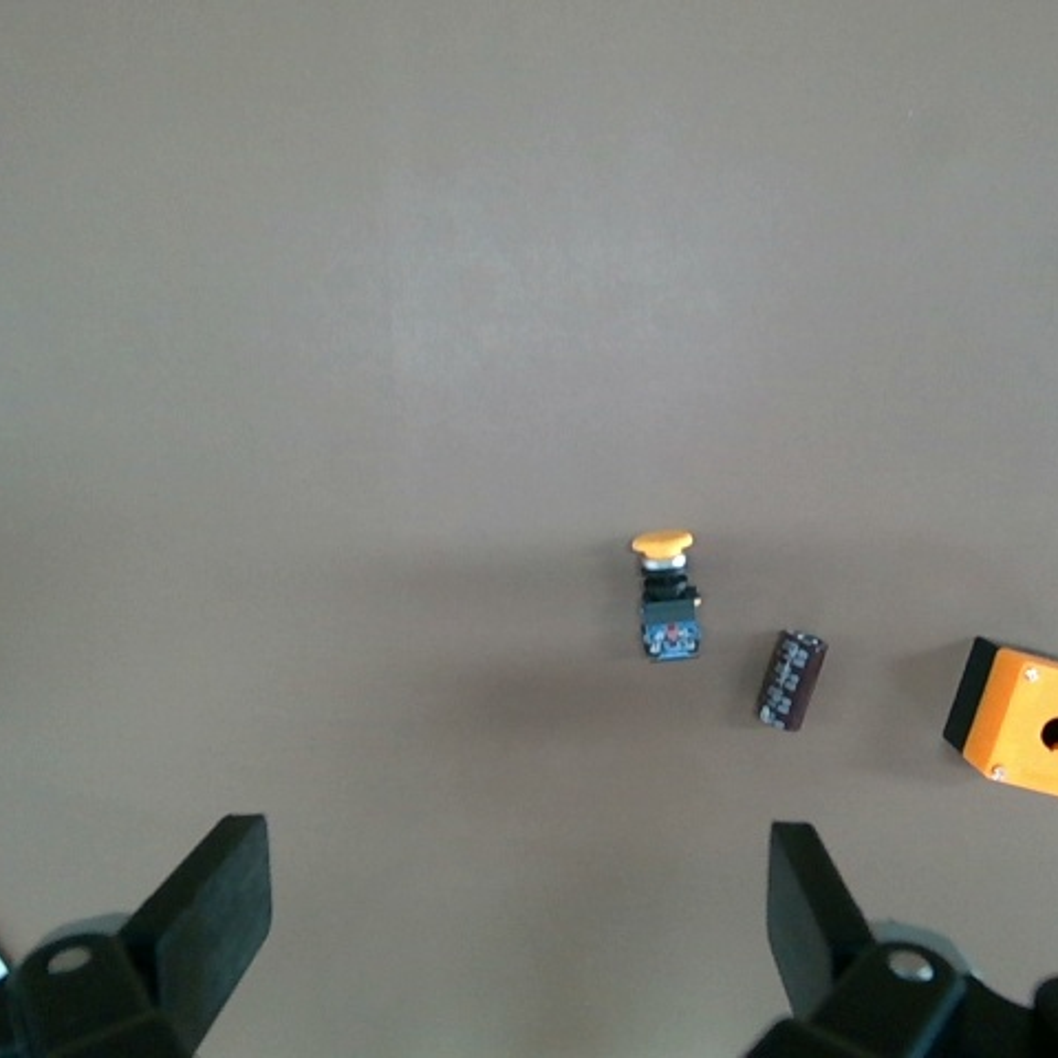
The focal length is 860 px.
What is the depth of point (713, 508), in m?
0.560
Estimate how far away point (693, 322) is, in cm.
54.2
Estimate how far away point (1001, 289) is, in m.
0.541
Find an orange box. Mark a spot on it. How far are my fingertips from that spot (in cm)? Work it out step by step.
Where the fingertips would meet: pixel (526, 843), depth: about 16.4 cm
Orange box: pixel (1039, 721), depth: about 52.0 cm
Ahead = object depth - fingertip depth = 52.0 - 16.4 = 35.6 cm
Right of the fingertips: about 29.1 cm
Down from the fingertips: about 5.7 cm
Distance = sqrt(ahead^2 + right^2 + down^2) = sqrt(35.6^2 + 29.1^2 + 5.7^2) = 46.3 cm
